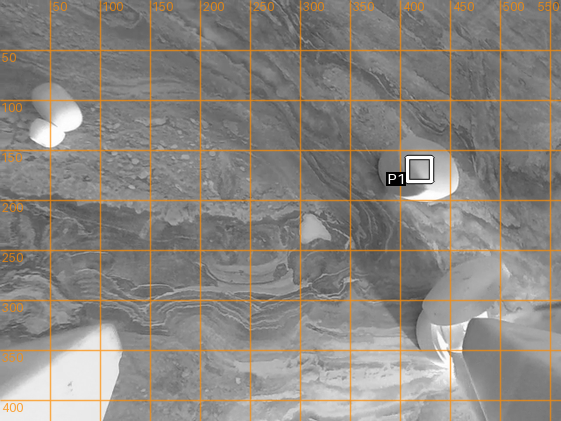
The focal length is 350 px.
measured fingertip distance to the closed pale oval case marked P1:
6.7 inches
